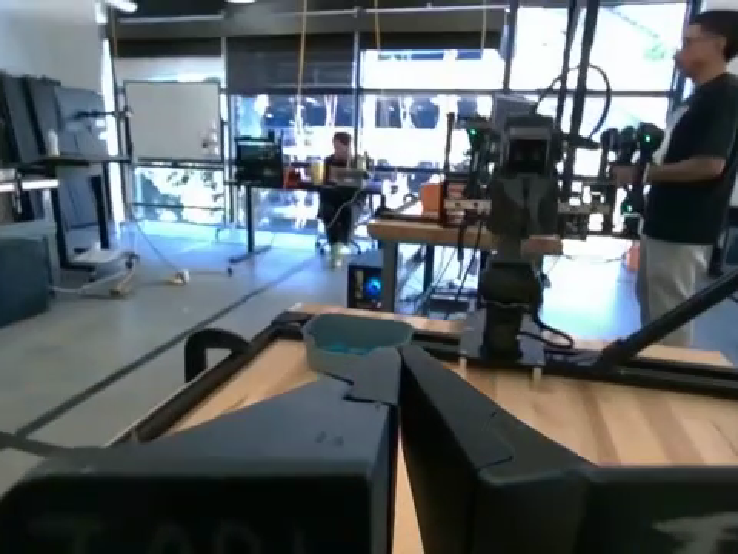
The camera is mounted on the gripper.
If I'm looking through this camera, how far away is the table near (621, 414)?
About 0.64 m.
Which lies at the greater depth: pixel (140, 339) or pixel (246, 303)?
Pixel (246, 303).
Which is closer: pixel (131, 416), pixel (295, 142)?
Pixel (131, 416).
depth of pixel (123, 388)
About 2.35 m.
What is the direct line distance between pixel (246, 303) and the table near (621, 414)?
About 3.22 m.
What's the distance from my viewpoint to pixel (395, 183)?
About 4.58 m.
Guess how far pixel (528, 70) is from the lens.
About 4.45 m.
